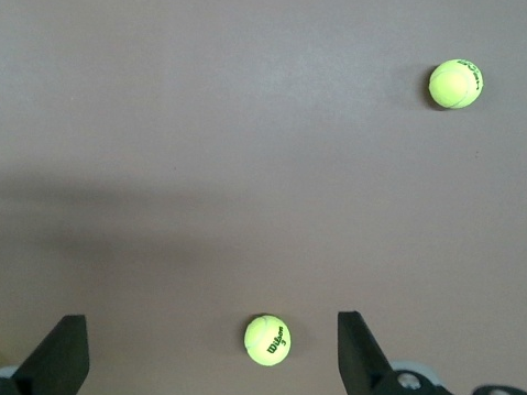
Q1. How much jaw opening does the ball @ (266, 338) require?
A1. 65 mm

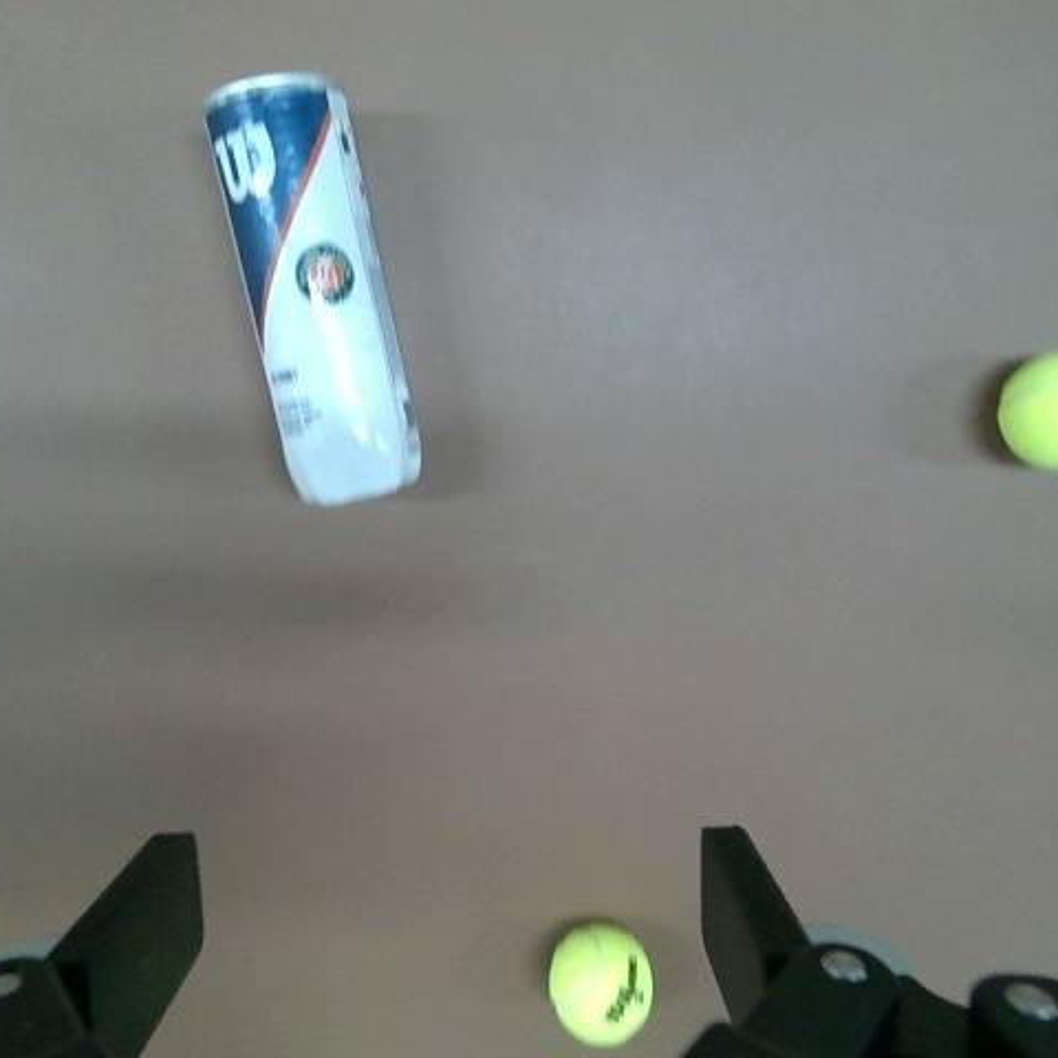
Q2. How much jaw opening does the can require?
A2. 70 mm

